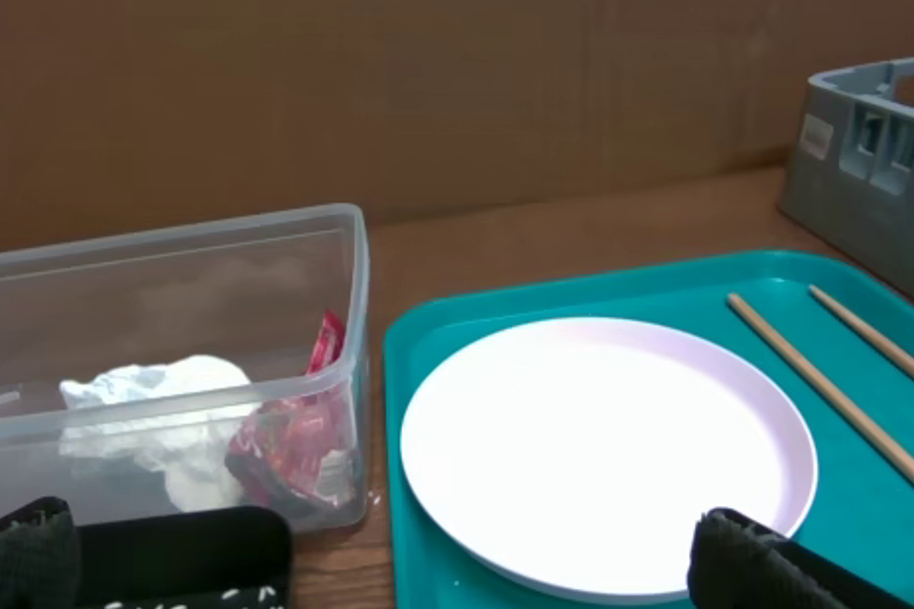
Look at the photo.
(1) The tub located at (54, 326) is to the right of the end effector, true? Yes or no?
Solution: No.
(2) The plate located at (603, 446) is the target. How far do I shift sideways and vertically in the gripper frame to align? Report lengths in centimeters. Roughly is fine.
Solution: right by 11 / down by 13
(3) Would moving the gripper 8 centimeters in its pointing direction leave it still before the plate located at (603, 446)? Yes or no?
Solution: Yes.
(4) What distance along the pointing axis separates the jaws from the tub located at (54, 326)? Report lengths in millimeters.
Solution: 312
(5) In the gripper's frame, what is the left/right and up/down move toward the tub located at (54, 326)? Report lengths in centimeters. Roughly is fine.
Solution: left by 23 / down by 13
